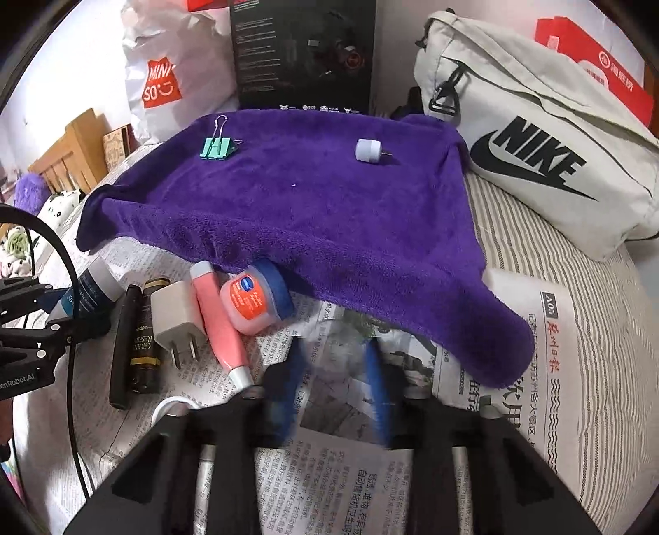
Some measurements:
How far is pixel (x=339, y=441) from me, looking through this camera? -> ~9.9 cm
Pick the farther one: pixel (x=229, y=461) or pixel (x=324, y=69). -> Pixel (x=324, y=69)
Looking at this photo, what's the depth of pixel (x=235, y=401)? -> ~7.2 cm
